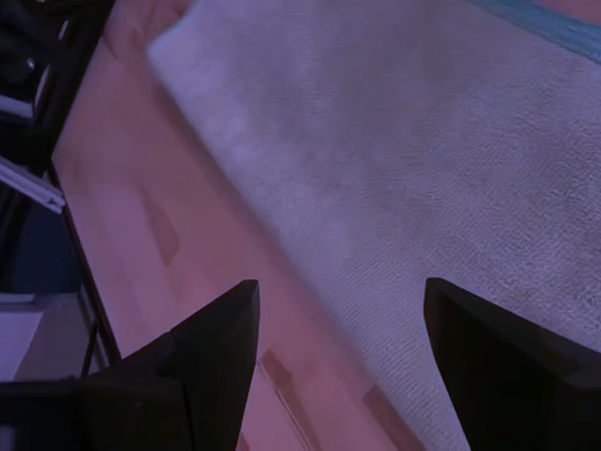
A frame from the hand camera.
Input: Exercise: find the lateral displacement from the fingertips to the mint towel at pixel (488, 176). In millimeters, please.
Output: Right by 71 millimeters.
